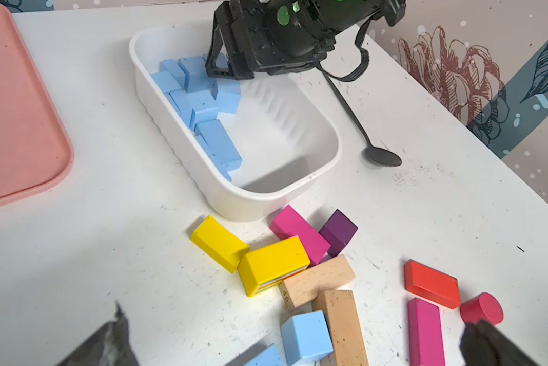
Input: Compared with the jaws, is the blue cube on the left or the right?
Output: Right for the blue cube.
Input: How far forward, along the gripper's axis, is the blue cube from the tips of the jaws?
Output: 0.118 m.
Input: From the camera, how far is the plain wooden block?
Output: 0.290 m or so.
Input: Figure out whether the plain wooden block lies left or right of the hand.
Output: I'm going with right.
